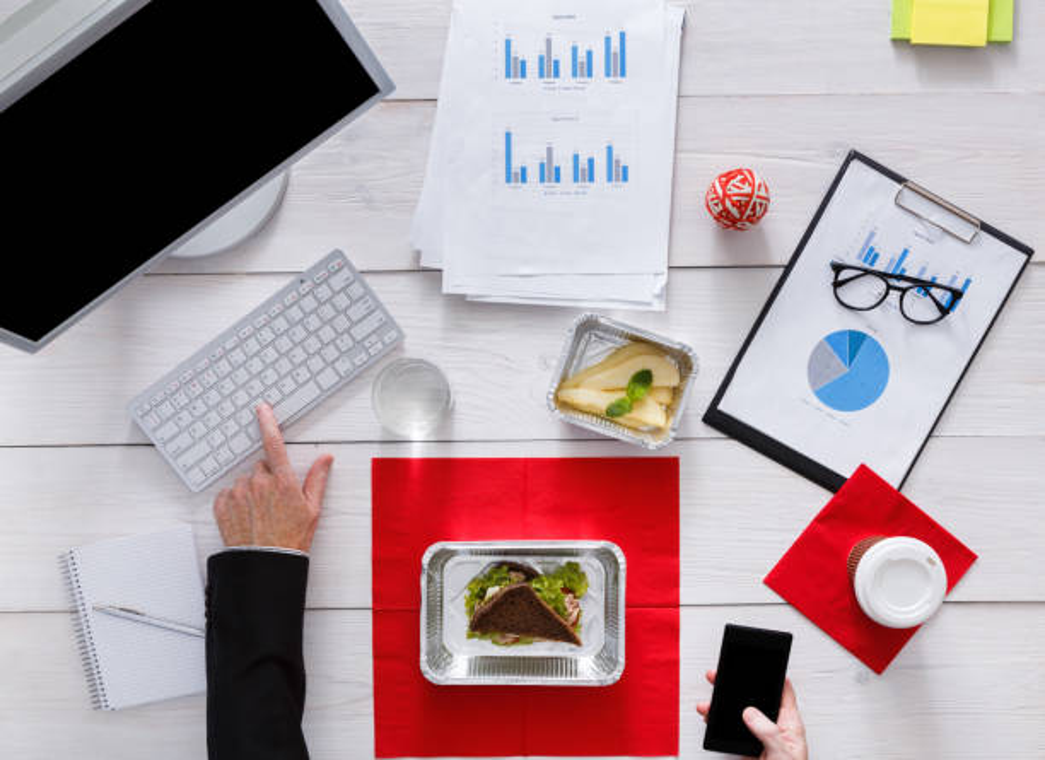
Q: How much is the width of the spiral notebook near (135, 643) (feet)?
A: Around 0.4 ft
Q: Do you know how wide the clipboard near (861, 339) is (feet)?
A: Around 0.7 ft
Q: Looking at the red napkin near (830, 554), how wide is it (feet)?
A: Around 0.5 ft
